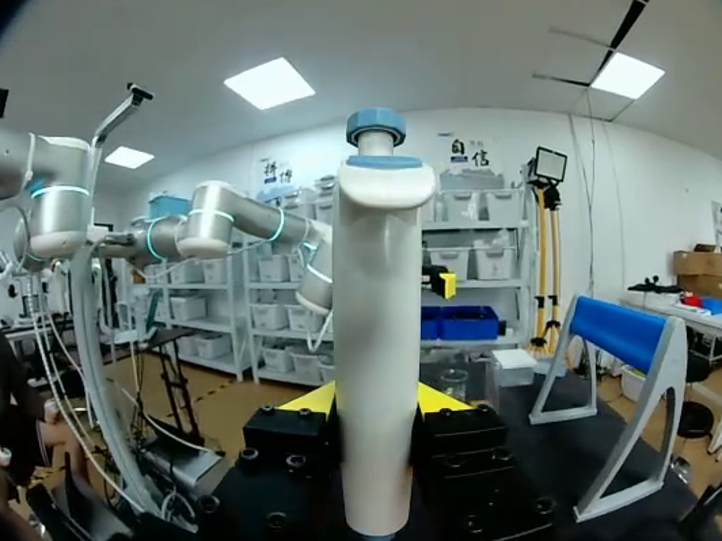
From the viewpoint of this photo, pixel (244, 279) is 96.6 inches away.
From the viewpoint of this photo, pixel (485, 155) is 92.3 inches away.
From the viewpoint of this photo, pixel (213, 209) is 24.1 inches away.
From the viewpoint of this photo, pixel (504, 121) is 89.5 inches away.
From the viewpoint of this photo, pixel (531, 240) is 69.0 inches away.
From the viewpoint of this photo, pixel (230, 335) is 117.5 inches away.
